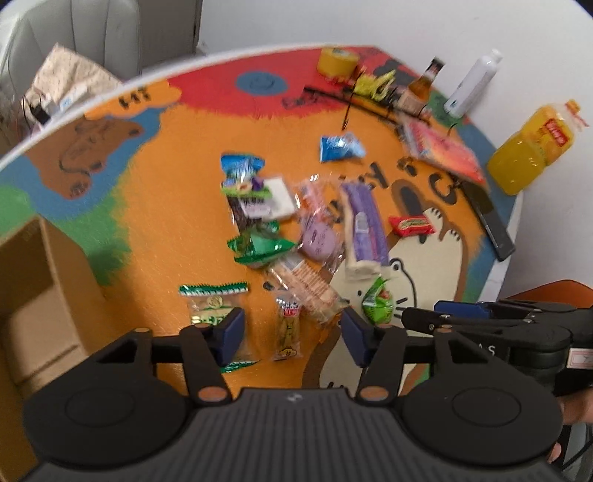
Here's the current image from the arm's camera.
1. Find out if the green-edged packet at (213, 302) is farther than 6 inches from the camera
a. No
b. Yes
b. Yes
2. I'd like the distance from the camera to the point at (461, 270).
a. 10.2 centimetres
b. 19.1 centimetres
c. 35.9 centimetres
c. 35.9 centimetres
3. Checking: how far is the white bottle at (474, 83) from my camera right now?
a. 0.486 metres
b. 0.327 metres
a. 0.486 metres
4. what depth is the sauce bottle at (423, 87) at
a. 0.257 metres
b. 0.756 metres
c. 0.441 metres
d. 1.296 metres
c. 0.441 metres
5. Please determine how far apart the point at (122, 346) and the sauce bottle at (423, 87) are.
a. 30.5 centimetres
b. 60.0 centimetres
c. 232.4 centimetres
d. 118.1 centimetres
b. 60.0 centimetres
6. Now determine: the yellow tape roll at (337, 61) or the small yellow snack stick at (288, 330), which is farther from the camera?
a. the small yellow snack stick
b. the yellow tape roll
b. the yellow tape roll
